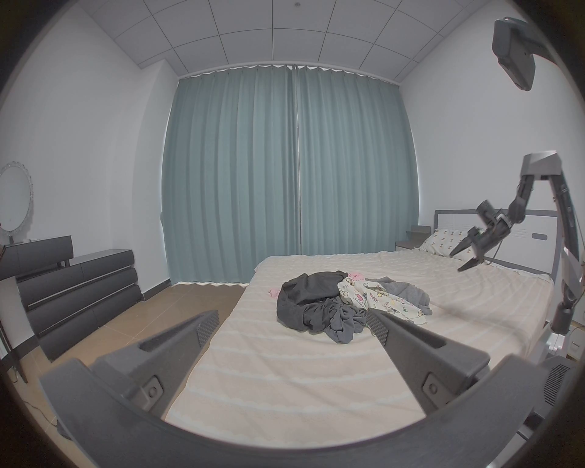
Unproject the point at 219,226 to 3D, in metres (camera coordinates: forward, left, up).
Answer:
(1.708, 0.818, 0.082)

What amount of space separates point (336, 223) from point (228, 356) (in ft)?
5.392

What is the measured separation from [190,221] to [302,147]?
1556 millimetres

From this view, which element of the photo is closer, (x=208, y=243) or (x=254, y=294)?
(x=254, y=294)

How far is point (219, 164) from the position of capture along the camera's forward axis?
63.40 inches

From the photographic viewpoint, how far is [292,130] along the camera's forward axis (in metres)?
1.612

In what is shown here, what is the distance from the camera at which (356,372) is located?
11.02 inches

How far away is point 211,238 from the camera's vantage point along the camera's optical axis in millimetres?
1718

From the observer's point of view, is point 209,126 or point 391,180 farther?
point 391,180

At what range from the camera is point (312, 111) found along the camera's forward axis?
1601 mm

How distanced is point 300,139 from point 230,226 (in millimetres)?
1280

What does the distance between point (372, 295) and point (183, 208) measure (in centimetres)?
200.8

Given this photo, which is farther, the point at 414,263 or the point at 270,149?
the point at 270,149

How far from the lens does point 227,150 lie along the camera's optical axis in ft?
5.248

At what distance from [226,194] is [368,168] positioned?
1705 mm

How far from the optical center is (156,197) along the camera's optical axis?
1480 millimetres

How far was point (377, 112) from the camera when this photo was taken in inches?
64.49

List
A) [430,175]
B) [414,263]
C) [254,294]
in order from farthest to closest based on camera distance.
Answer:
[430,175] → [414,263] → [254,294]

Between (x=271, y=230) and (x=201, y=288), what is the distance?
1.108 metres

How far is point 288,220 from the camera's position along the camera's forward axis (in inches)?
67.44

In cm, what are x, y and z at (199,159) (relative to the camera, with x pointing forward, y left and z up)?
(158.4, 106.8, 86.3)

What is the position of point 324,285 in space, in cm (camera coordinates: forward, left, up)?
(60.1, -12.9, -20.3)

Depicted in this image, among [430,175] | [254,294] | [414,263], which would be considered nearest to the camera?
[254,294]
